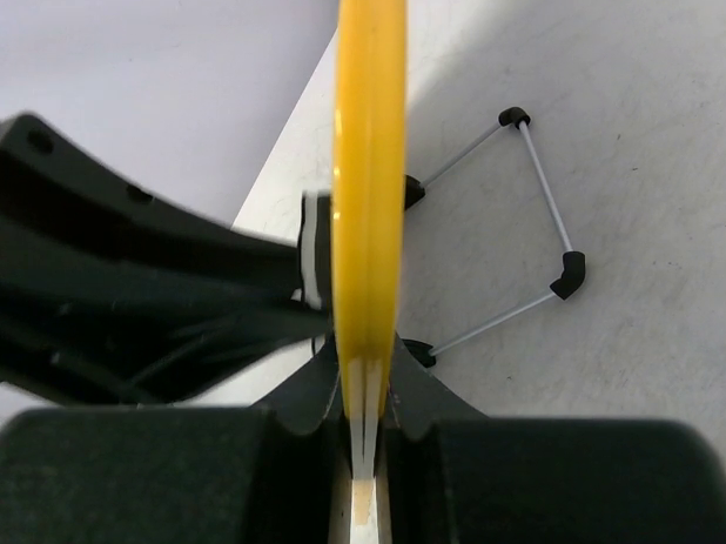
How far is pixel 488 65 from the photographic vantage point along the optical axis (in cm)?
37.6

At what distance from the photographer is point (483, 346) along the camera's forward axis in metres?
0.266

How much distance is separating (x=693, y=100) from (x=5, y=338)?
307mm

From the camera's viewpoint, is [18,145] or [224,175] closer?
[18,145]

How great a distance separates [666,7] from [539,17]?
106 mm

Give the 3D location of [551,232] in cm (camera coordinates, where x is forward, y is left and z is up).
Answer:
(26.0, -10.8, 2.3)

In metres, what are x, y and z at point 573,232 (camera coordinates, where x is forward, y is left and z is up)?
(0.249, -0.116, 0.022)

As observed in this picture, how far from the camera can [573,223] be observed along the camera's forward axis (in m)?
0.251

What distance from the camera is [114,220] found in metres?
0.160

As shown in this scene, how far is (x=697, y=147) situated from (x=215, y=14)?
72.4 centimetres

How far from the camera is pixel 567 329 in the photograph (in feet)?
0.751

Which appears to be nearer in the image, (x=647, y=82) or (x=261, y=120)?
(x=647, y=82)

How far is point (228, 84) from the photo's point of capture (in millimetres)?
754

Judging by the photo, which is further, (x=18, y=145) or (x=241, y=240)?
(x=241, y=240)

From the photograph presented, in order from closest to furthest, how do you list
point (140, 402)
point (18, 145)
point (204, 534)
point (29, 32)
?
point (204, 534) < point (18, 145) < point (140, 402) < point (29, 32)

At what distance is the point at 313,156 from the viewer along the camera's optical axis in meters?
0.607

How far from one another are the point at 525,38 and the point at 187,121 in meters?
0.568

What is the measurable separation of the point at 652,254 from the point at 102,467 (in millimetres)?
237

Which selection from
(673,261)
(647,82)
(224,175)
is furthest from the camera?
(224,175)

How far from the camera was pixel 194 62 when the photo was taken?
28.46 inches

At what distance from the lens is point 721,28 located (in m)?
0.230

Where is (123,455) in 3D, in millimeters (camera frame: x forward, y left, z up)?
(31, 16, -12)

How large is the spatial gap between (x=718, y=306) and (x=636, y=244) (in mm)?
47
